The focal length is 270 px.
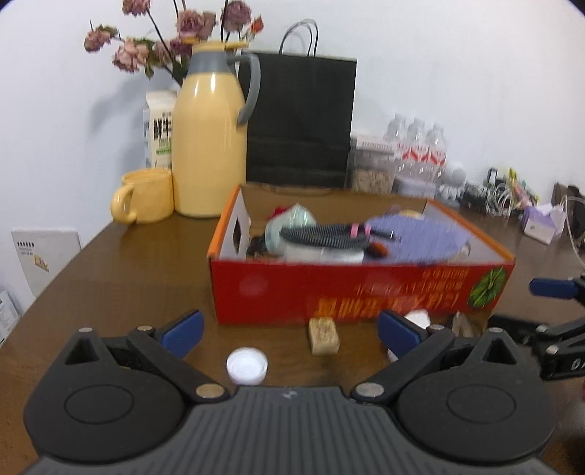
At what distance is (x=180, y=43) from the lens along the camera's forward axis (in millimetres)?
368

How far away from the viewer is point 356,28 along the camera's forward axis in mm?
535

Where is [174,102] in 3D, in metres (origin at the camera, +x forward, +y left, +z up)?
(0.464, 0.235, 0.287)

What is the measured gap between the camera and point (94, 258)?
313mm

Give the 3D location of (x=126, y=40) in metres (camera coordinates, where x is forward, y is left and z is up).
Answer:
(0.330, 0.305, 0.378)

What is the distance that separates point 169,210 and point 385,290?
390mm

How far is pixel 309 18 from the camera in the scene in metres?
0.519

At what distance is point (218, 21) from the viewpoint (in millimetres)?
381

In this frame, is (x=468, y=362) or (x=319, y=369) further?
(x=319, y=369)

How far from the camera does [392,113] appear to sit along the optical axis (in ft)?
2.126

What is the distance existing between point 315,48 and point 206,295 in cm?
58.0

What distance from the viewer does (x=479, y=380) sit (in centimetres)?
5.3

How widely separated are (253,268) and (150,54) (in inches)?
20.75

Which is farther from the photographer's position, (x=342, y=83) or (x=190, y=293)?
(x=342, y=83)

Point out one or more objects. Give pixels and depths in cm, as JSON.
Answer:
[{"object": "round white plastic cap", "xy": [246, 365], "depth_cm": 18.7}, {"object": "small tan cork-like block", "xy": [323, 335], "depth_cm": 22.1}, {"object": "brown wooden table", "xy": [120, 263], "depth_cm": 31.1}]

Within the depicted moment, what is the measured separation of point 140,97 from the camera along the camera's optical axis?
56.9cm

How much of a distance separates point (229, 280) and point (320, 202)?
0.836ft

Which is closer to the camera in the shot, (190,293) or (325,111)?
(190,293)
